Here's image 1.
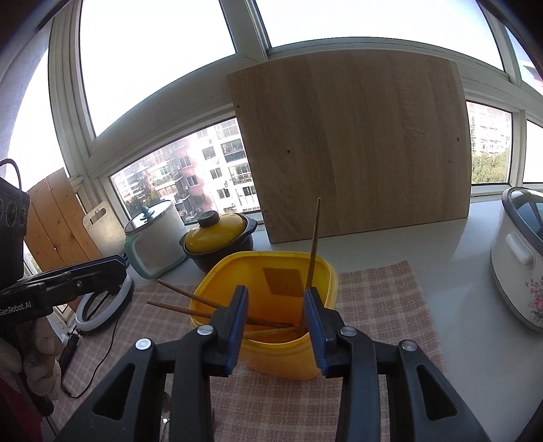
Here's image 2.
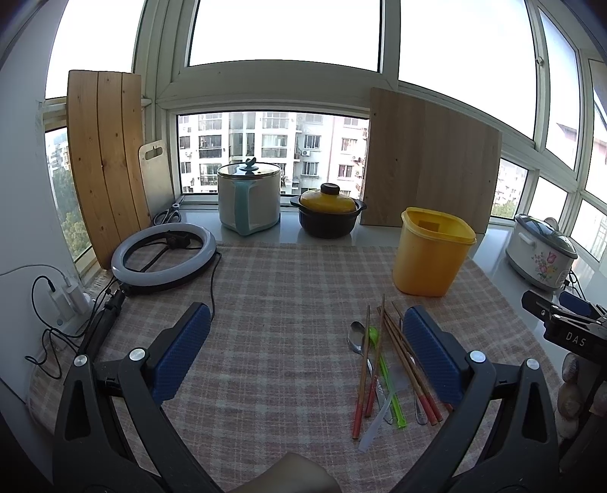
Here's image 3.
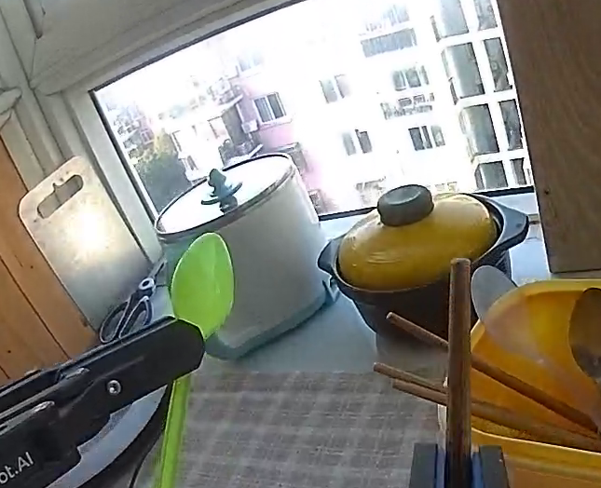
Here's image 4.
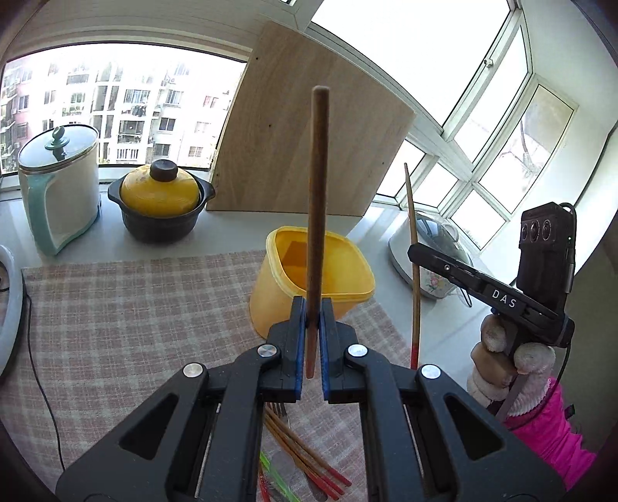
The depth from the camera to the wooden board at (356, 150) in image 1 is 38 cm.
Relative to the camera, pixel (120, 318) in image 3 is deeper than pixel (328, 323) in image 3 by 21 cm.
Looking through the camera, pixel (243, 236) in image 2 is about 57 cm away.
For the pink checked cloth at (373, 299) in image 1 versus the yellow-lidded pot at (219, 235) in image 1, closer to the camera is the pink checked cloth.
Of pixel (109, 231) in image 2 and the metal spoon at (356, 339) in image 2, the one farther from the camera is pixel (109, 231) in image 2.
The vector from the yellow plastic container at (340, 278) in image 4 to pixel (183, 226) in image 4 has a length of 27 cm.
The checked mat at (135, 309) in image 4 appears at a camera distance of 26 cm.
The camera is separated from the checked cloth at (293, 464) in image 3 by 44 cm.
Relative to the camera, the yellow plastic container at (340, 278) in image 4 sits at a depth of 37 cm.
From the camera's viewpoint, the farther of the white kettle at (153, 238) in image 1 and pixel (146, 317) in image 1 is the white kettle at (153, 238) in image 1.
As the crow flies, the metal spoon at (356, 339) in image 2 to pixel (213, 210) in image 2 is 58 cm.
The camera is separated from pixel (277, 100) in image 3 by 72 cm.
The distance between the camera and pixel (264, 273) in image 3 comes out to 58 cm.
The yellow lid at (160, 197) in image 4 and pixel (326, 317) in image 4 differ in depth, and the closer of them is pixel (326, 317) in image 4.
